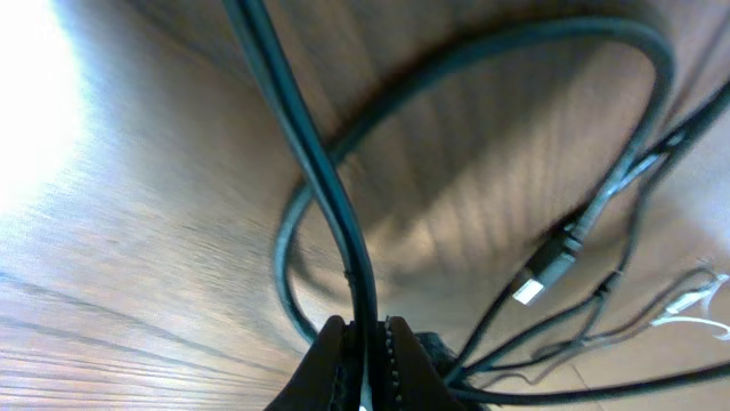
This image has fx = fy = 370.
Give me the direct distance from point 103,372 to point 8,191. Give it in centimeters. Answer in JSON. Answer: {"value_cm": 8.5}
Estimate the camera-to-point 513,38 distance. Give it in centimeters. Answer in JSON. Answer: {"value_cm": 7.6}
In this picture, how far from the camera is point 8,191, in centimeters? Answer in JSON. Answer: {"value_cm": 6.3}
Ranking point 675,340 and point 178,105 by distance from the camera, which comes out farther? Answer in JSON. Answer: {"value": "point 675,340"}
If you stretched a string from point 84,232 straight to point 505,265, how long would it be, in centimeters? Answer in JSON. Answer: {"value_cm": 16.5}
